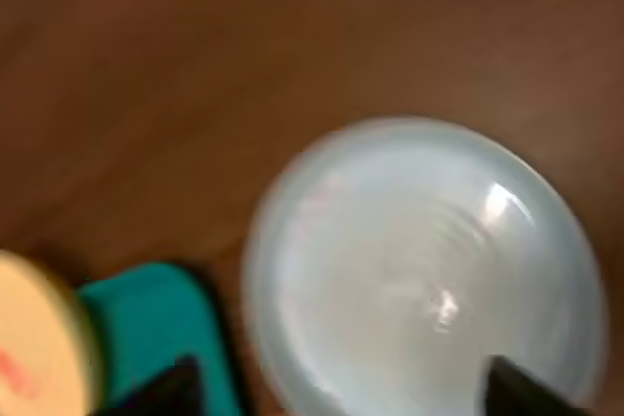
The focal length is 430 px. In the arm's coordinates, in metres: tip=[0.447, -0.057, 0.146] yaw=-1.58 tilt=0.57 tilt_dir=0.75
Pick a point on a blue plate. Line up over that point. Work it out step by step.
Blue plate: pixel (426, 282)
Where the gripper would land: (456, 277)
Gap right in the picture ≈ -0.016 m
Gap up in the picture ≈ -0.003 m
Picture right, in the arm's axes = (cos(yaw), sin(yaw)) = (cos(-1.58), sin(-1.58)) = (-0.009, -1.000)
Picture up, in the arm's axes = (-sin(yaw), cos(yaw)) = (1.000, -0.009)
Move = gap right × picture right + gap up × picture up = -0.016 × (-0.009, -1.000) + (-0.003) × (1.000, -0.009) = (-0.003, 0.016) m
New position = tip + move = (0.447, -0.057) + (-0.003, 0.016) = (0.444, -0.041) m
Distance to move = √((-0.003)² + 0.016²) = 0.016 m
Already lined up (within 0.02 m)? 0.016 < 0.02, so yes
